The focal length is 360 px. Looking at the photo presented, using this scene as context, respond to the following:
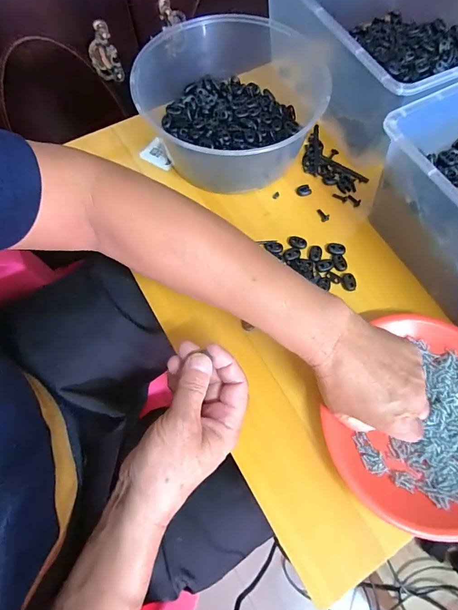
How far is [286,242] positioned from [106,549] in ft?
1.116

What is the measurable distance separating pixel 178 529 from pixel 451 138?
0.536m

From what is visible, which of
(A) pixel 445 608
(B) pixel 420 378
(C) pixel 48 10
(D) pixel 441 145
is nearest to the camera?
(B) pixel 420 378

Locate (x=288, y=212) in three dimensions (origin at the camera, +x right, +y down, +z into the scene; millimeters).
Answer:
(77, -122, 457)

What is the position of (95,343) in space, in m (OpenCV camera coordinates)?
(-0.154, 0.042, 0.437)

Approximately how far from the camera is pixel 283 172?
18.58 inches

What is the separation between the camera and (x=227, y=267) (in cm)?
28.3

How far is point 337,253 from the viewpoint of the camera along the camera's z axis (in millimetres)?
431

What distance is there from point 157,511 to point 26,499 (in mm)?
123

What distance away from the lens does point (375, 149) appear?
46.1cm

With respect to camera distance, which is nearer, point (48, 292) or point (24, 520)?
point (24, 520)

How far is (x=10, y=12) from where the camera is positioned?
1.455ft

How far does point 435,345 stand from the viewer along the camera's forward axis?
1.252ft

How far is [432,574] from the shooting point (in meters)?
0.544

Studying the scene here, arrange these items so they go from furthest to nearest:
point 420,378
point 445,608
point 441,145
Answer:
point 445,608 > point 441,145 > point 420,378

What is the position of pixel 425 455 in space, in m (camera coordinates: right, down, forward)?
(0.188, 0.140, 0.345)

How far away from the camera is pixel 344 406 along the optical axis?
30.5 cm

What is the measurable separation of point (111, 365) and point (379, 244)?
0.362m

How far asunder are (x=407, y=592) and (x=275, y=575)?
283mm

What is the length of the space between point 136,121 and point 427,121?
0.377 metres

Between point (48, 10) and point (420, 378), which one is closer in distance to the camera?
point (420, 378)

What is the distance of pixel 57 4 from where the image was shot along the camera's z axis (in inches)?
17.98

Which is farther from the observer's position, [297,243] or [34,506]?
[297,243]
